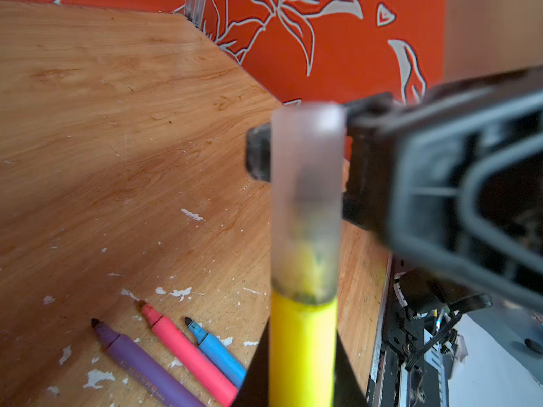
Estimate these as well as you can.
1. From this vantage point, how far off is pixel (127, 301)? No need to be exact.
About 23 centimetres.
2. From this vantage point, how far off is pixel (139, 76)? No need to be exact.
About 40 centimetres.
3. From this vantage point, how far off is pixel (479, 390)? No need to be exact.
About 34 centimetres.
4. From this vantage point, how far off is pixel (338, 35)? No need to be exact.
About 50 centimetres.
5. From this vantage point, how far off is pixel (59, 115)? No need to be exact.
About 30 centimetres.
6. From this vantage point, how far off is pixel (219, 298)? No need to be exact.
About 26 centimetres.
